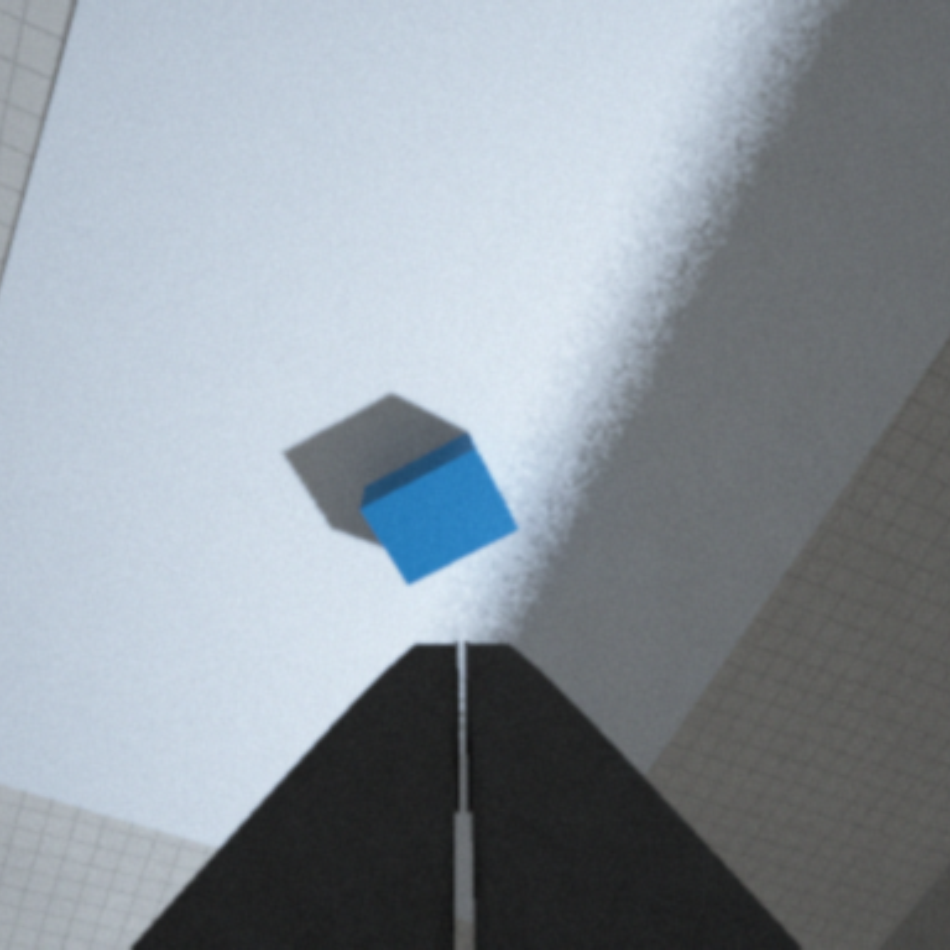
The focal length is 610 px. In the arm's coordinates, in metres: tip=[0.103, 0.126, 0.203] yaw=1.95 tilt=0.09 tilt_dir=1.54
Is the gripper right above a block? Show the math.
Block: at (436, 510)
Going straight down, the gripper lands at: (428, 436)
Error right in the image: about 0.002 m
Error up in the image: about -0.025 m
Image right, in the arm's axes = (cos(yaw), sin(yaw)) = (cos(1.95), sin(1.95)) = (-0.370, 0.929)
Image up, in the arm's axes = (-sin(yaw), cos(yaw)) = (-0.929, -0.370)
Move = error right * image right + error up * image up = 0.002 * (-0.370, 0.929) + (-0.025) * (-0.929, -0.370) = (0.022, 0.011) m
New position = tip + move = (0.103, 0.126) + (0.022, 0.011) = (0.125, 0.137) m
Distance to move = sqrt(0.022^2 + 0.011^2) = 0.025 m
Lined up (within 0.02 m)? 0.025 >= 0.02, so no
